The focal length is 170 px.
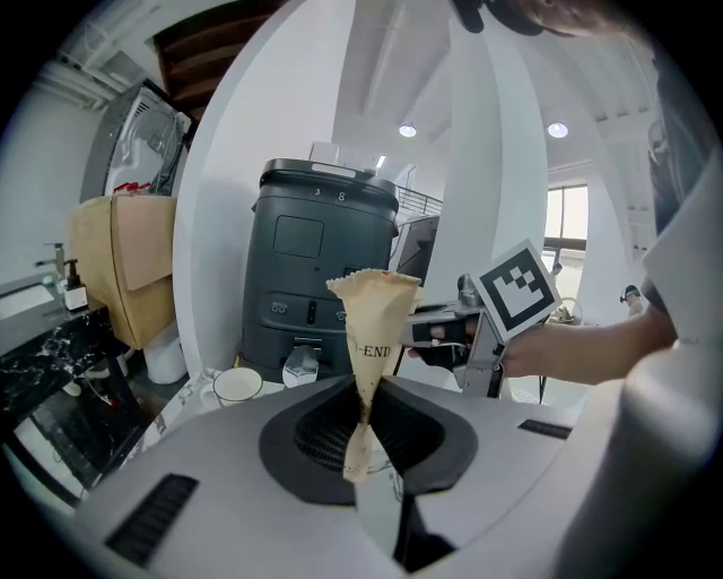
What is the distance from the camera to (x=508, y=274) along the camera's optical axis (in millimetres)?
114

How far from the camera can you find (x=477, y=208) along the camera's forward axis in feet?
1.104

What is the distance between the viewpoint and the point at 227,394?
186 millimetres

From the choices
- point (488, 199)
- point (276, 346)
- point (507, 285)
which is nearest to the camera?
point (507, 285)

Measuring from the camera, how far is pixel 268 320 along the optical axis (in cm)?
56.9

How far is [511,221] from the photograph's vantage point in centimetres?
27.8

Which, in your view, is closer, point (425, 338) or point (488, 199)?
point (425, 338)

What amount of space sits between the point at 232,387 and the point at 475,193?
2.064 ft

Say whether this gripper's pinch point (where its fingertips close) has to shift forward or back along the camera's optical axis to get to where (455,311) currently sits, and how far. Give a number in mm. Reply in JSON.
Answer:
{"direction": "forward", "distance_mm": 42}

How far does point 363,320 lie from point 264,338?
2.066ft

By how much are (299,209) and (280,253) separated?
156 mm

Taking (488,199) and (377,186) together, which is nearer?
(488,199)

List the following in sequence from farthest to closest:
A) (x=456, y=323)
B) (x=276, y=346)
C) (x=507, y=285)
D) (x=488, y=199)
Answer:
(x=276, y=346), (x=488, y=199), (x=456, y=323), (x=507, y=285)

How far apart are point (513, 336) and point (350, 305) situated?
13.4 centimetres

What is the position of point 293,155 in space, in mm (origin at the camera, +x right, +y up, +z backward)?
(-511, 1042, -1067)

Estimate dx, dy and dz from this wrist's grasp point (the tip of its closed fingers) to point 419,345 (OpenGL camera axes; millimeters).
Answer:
(56, -5, -61)

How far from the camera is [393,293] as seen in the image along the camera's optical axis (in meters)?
0.089

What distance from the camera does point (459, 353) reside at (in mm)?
187

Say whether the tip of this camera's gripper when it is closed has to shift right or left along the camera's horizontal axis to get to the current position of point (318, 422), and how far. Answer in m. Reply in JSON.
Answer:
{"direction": "left", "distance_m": 0.026}

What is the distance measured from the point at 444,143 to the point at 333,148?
5102 mm

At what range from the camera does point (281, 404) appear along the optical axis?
62 millimetres

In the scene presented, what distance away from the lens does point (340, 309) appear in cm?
60.7

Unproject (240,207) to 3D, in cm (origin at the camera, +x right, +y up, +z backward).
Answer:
(-52.0, 36.2, -61.4)

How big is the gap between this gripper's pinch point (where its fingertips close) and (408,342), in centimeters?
8.1

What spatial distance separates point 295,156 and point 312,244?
117.2cm

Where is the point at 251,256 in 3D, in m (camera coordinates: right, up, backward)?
(-0.382, 0.122, -0.540)
